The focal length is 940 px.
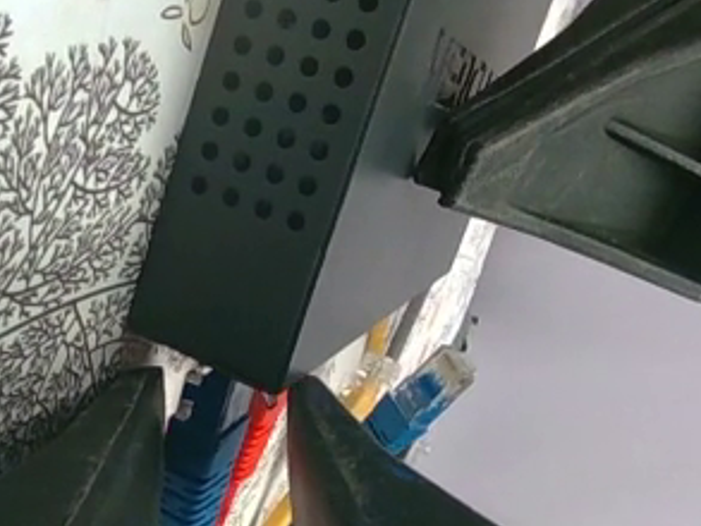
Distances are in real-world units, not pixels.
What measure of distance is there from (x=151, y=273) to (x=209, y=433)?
32mm

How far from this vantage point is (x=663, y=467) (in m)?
0.81

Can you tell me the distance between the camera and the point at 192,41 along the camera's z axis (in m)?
0.12

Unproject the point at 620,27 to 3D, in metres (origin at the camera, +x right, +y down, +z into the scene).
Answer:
(0.049, -0.043, 0.181)

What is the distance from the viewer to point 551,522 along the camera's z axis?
0.87 meters

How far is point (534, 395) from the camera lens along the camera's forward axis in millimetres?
823

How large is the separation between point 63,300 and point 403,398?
0.16m

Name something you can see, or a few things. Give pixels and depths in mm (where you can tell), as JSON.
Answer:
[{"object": "red cable", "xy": [247, 441]}, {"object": "blue plug", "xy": [194, 465], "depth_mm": 151}]

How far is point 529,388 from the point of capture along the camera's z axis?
0.82 meters

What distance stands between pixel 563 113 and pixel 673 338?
636 mm

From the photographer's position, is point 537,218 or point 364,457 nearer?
point 364,457

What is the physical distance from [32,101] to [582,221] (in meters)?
0.12

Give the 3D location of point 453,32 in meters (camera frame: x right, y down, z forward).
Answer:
(0.016, -0.036, 0.149)

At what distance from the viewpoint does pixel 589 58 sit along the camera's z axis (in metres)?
0.17

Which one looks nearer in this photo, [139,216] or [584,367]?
[139,216]

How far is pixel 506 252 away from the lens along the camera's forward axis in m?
0.77

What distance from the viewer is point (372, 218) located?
0.475ft
